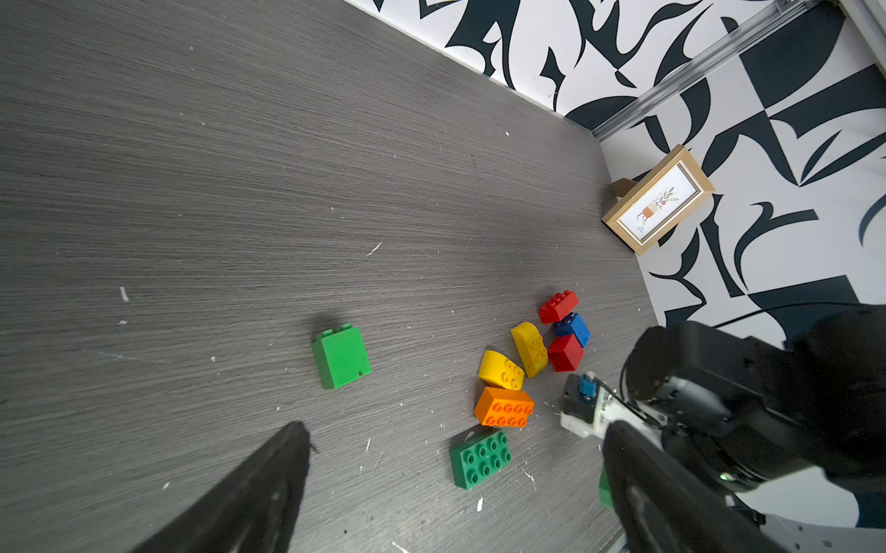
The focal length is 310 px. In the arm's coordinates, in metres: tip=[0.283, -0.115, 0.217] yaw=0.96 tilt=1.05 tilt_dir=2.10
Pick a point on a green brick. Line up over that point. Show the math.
Green brick: pixel (339, 348)
Going straight down, the gripper lands at: (301, 430)
Offset right in the picture ≈ 0.012 m
Offset up in the picture ≈ 0.056 m
Picture right, in the arm's axes = (cos(yaw), sin(yaw)) = (cos(0.96), sin(0.96)) = (0.574, 0.819)
Picture up, in the arm's axes = (-sin(yaw), cos(yaw)) = (-0.819, 0.574)
Move = offset right · picture right + offset up · picture up = 0.012 · (0.574, 0.819) + 0.056 · (-0.819, 0.574) = (-0.039, 0.042) m
New position = tip + move = (0.283, -0.115) + (-0.039, 0.042) = (0.244, -0.073) m
Distance to move = √((-0.039)² + 0.042²) = 0.057 m
Lined up before the move (within 0.02 m)? 0.057 ≥ 0.02, so no
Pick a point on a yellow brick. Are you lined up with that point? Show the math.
Yellow brick: pixel (499, 373)
Going straight down, the gripper lands at: (301, 430)
Offset right in the picture ≈ 0.199 m
Offset up in the picture ≈ 0.053 m
Picture right, in the arm's axes = (cos(yaw), sin(yaw)) = (cos(0.96), sin(0.96)) = (0.574, 0.819)
Picture up, in the arm's axes = (-sin(yaw), cos(yaw)) = (-0.819, 0.574)
Move = offset right · picture right + offset up · picture up = 0.199 · (0.574, 0.819) + 0.053 · (-0.819, 0.574) = (0.071, 0.193) m
New position = tip + move = (0.283, -0.115) + (0.071, 0.193) = (0.354, 0.078) m
Distance to move = √(0.071² + 0.193²) = 0.206 m
Lined up (within 0.02 m)? 0.206 ≥ 0.02, so no
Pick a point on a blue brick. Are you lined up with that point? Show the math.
Blue brick: pixel (570, 325)
Going straight down, the gripper lands at: (301, 430)
Offset right in the picture ≈ 0.334 m
Offset up in the picture ≈ 0.123 m
Picture right, in the arm's axes = (cos(yaw), sin(yaw)) = (cos(0.96), sin(0.96)) = (0.574, 0.819)
Picture up, in the arm's axes = (-sin(yaw), cos(yaw)) = (-0.819, 0.574)
Move = offset right · picture right + offset up · picture up = 0.334 · (0.574, 0.819) + 0.123 · (-0.819, 0.574) = (0.091, 0.344) m
New position = tip + move = (0.283, -0.115) + (0.091, 0.344) = (0.374, 0.229) m
Distance to move = √(0.091² + 0.344²) = 0.356 m
Lined up (within 0.02 m)? 0.356 ≥ 0.02, so no
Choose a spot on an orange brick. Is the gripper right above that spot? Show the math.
Orange brick: pixel (503, 406)
Going straight down, the gripper lands at: (301, 430)
Offset right in the picture ≈ 0.197 m
Offset up in the picture ≈ 0.019 m
Picture right, in the arm's axes = (cos(yaw), sin(yaw)) = (cos(0.96), sin(0.96)) = (0.574, 0.819)
Picture up, in the arm's axes = (-sin(yaw), cos(yaw)) = (-0.819, 0.574)
Move = offset right · picture right + offset up · picture up = 0.197 · (0.574, 0.819) + 0.019 · (-0.819, 0.574) = (0.098, 0.172) m
New position = tip + move = (0.283, -0.115) + (0.098, 0.172) = (0.381, 0.057) m
Distance to move = √(0.098² + 0.172²) = 0.198 m
Lined up (within 0.02 m)? 0.198 ≥ 0.02, so no
